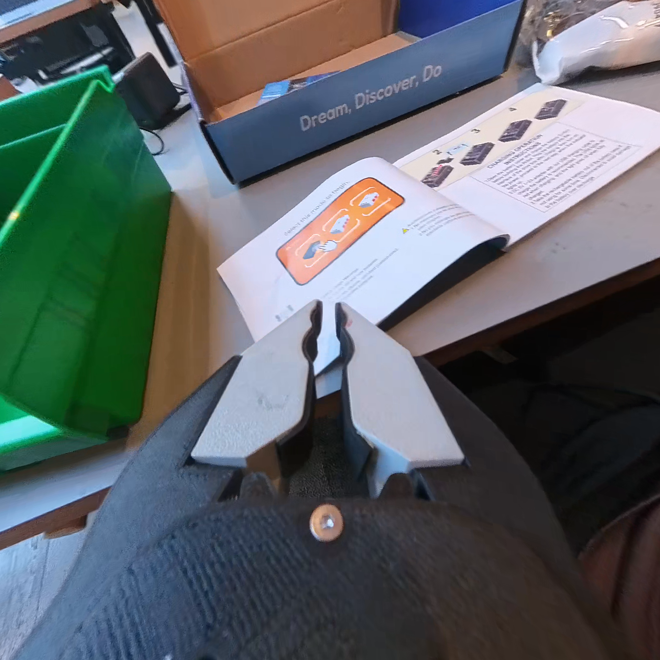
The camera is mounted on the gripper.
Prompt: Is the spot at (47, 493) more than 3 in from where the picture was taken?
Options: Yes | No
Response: Yes

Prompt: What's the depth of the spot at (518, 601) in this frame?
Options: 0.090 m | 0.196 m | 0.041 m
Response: 0.041 m

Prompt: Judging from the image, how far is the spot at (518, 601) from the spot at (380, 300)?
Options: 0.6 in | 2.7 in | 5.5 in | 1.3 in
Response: 5.5 in

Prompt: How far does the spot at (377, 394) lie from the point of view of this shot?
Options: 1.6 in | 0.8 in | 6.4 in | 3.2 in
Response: 3.2 in

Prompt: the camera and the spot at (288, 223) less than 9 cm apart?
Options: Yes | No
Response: No

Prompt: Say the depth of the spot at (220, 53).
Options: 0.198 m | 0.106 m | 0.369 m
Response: 0.369 m

